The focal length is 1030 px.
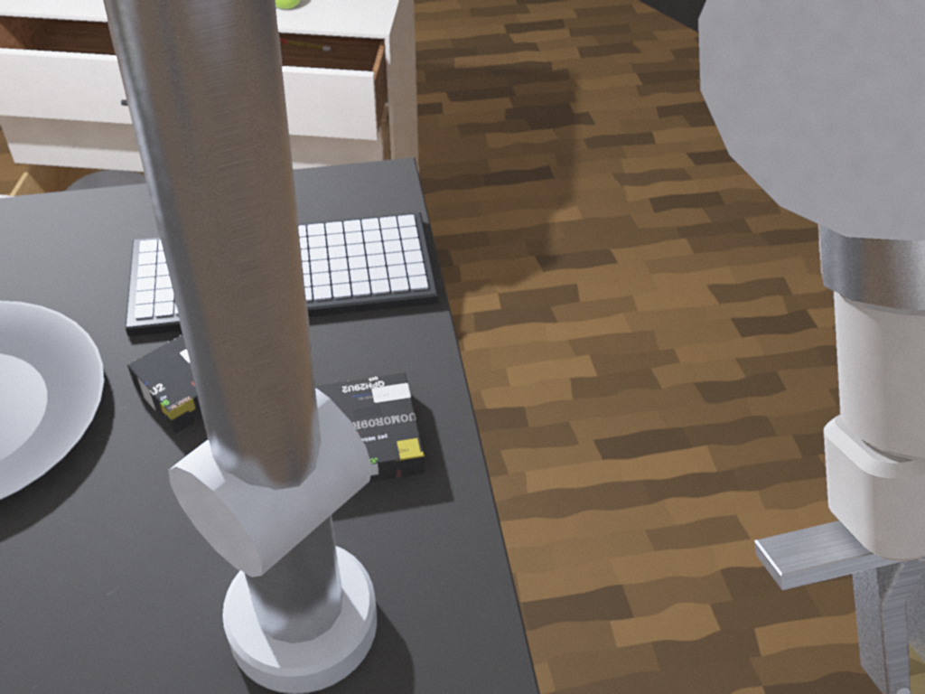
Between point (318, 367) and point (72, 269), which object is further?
point (72, 269)

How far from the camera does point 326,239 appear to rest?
107.2cm

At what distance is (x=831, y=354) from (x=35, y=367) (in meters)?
1.754

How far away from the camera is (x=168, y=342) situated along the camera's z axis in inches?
38.93

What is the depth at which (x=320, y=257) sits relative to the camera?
1.047 metres

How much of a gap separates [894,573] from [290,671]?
1.677ft

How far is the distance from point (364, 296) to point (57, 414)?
301 mm

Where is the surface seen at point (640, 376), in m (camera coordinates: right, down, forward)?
(0.377, 0.062, 2.194)

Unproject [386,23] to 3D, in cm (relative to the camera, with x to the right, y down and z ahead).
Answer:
(-13.4, -57.0, 182.2)

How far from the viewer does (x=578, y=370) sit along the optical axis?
220.3 cm

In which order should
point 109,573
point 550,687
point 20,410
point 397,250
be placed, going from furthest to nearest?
1. point 550,687
2. point 397,250
3. point 20,410
4. point 109,573

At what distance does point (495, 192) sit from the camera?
2616mm

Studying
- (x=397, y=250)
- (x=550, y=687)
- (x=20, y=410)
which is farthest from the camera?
(x=550, y=687)

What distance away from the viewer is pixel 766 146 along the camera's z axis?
265 millimetres

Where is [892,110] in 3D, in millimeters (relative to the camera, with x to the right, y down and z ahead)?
(98, -54, 237)

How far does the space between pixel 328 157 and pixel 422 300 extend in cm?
95.9

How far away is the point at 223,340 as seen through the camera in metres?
0.504

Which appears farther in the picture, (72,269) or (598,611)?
(598,611)

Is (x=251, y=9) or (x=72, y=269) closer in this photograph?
(x=251, y=9)

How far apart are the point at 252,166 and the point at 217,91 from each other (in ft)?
0.135

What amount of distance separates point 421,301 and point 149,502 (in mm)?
322

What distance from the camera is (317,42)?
6.670 feet

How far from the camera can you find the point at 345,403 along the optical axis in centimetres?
90.5
